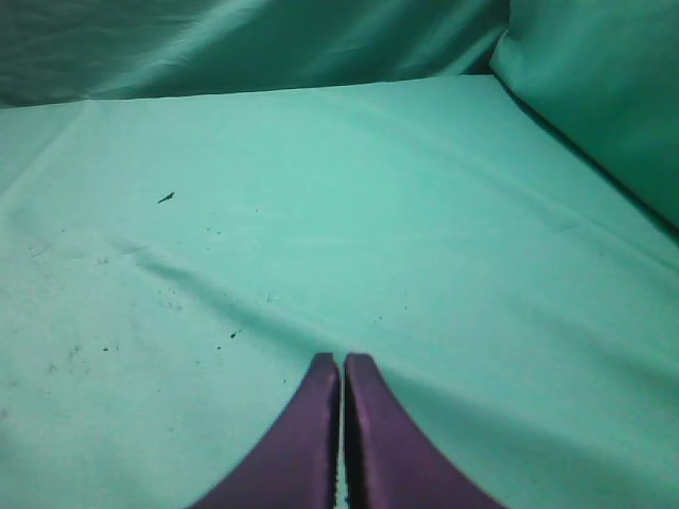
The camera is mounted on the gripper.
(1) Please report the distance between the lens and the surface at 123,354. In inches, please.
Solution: It's 12.4 inches away.
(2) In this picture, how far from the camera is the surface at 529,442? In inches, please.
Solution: Roughly 9.7 inches from the viewpoint.
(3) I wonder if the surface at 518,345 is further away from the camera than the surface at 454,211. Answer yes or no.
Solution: no
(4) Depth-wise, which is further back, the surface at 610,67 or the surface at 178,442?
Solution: That's the surface at 610,67.
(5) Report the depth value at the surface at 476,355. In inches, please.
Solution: Around 11.5 inches.
